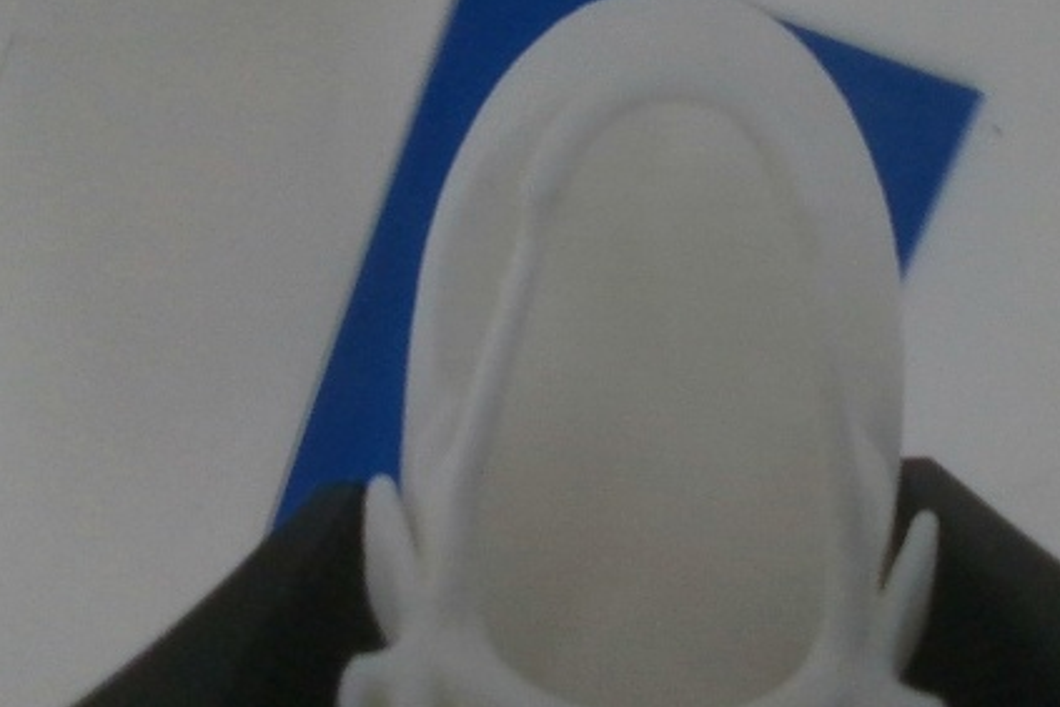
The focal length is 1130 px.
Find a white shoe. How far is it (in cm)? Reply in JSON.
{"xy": [627, 537], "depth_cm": 12.1}
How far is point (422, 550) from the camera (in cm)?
10.4
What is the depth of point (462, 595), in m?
0.098
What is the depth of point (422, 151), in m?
0.221
